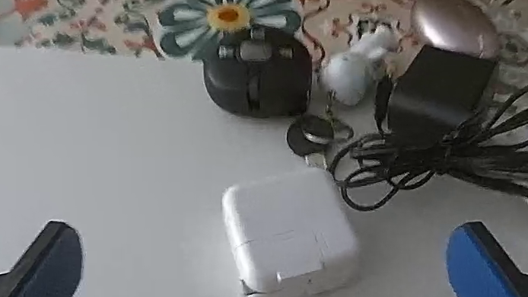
1. From the black mouse at pixel column 259, row 78, in which camera directions and by how much does the small white figurine at pixel column 354, row 74 lie? Left/right, up/down, forward/back please. Use centimeters. Count right and down and forward as positive.
(5, 0, 0)
2. Would a finger opening of 10 cm be too small for the black mouse? (yes/no)
no
